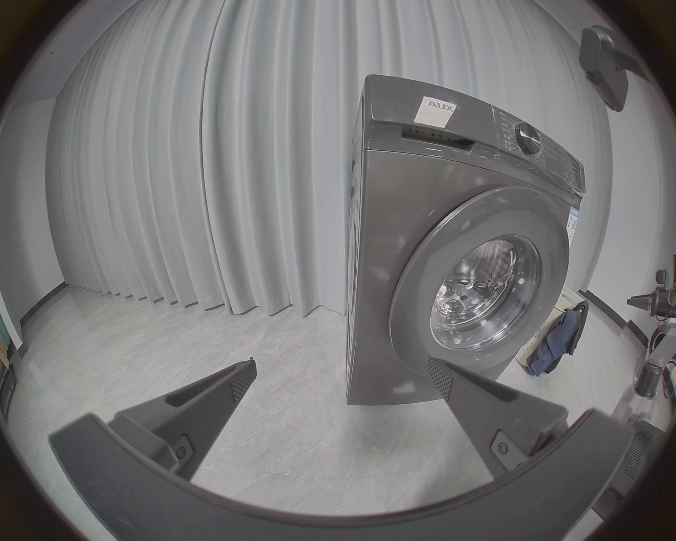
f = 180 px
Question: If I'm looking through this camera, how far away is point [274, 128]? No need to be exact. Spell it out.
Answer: Sixty-three centimetres.

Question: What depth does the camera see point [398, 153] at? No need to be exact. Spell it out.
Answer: Twenty-three centimetres.

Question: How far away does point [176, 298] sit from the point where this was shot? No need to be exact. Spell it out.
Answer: Ninety-three centimetres.

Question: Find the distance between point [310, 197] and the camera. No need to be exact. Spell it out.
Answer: Seventy-seven centimetres.

